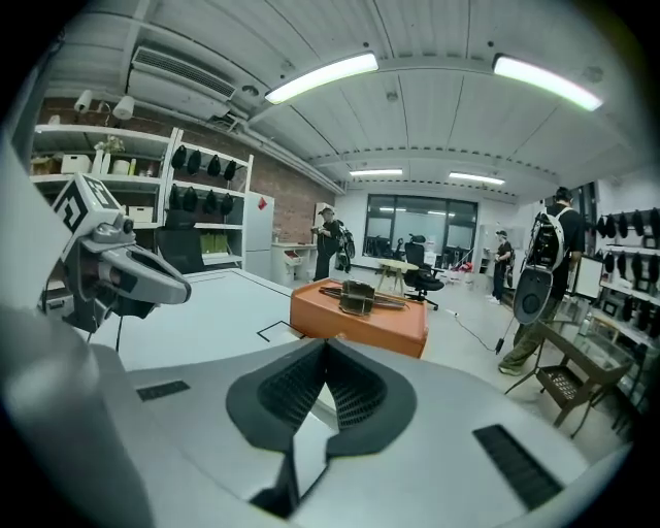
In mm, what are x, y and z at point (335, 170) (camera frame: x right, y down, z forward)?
(192, -2603, 4015)

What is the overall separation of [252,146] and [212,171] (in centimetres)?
148.0

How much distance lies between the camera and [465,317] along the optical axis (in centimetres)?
192.2

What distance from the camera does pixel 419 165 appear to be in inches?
120.76

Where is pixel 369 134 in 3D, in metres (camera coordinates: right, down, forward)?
(0.737, -2.319, 2.298)

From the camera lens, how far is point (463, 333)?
153.1 centimetres

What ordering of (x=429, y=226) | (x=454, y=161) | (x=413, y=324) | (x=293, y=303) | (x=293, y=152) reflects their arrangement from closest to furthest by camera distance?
(x=413, y=324), (x=293, y=303), (x=454, y=161), (x=293, y=152), (x=429, y=226)

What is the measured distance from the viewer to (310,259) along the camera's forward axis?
3640 millimetres

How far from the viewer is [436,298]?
8.738ft

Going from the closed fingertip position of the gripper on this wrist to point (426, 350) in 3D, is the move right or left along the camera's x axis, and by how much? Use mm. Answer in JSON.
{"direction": "right", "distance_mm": 1015}

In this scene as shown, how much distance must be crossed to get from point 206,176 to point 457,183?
5633 millimetres

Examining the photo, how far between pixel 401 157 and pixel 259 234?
2.995 meters

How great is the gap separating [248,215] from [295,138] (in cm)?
202.1

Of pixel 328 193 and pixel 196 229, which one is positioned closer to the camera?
pixel 196 229

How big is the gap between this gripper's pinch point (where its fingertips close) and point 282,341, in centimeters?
14.7

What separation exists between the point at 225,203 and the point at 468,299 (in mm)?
4501

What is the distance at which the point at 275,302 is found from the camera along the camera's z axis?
41.6 cm

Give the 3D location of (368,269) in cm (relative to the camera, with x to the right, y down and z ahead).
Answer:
(131.1, 22.2, 503.4)

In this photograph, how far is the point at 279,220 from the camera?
10.725ft

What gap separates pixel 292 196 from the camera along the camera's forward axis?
3477 mm

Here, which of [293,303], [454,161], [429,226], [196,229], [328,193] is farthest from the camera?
[328,193]

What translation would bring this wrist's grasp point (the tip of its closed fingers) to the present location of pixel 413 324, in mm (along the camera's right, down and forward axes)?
(142, 45, 116)

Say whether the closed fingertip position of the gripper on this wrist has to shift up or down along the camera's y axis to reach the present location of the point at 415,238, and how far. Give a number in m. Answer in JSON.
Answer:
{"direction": "up", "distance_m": 0.460}

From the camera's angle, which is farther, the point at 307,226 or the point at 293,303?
the point at 307,226

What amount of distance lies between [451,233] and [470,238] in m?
0.623

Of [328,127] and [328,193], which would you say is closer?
[328,127]

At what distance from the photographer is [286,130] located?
234.3 centimetres
